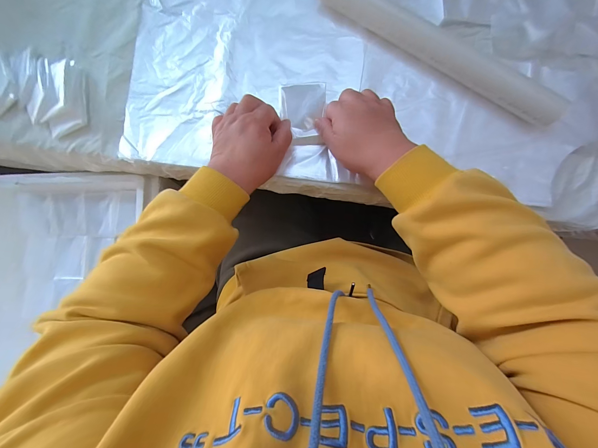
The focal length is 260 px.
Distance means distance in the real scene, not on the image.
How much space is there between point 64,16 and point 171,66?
8.06 inches

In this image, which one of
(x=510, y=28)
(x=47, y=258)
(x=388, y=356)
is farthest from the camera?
(x=47, y=258)

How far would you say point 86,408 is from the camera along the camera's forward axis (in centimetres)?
17.2

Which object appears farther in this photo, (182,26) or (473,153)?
(182,26)

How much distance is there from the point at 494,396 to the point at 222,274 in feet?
1.310

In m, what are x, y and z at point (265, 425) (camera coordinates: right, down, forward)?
(-0.019, 0.114, 0.146)

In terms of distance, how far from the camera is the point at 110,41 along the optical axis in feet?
1.316

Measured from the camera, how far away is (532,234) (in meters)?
0.210

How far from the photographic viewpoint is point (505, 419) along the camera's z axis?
0.142m

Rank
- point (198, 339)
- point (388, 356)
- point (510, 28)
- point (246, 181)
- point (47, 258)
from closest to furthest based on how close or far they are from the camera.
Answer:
1. point (388, 356)
2. point (198, 339)
3. point (246, 181)
4. point (510, 28)
5. point (47, 258)

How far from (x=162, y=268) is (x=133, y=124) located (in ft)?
0.832

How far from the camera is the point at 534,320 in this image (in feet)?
0.672

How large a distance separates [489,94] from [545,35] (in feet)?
0.352

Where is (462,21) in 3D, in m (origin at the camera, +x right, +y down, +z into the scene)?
(0.227, -0.282, 0.361)

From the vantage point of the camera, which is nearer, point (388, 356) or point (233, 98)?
point (388, 356)

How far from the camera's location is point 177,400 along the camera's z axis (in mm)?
170

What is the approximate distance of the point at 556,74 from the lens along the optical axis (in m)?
0.341

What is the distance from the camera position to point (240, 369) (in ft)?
0.616

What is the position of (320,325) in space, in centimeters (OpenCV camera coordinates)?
(1.9, 8.9, 22.8)

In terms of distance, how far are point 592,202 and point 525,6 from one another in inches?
10.98

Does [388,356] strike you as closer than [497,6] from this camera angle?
Yes

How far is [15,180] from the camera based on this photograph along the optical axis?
464 mm

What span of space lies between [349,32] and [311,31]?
0.181 ft
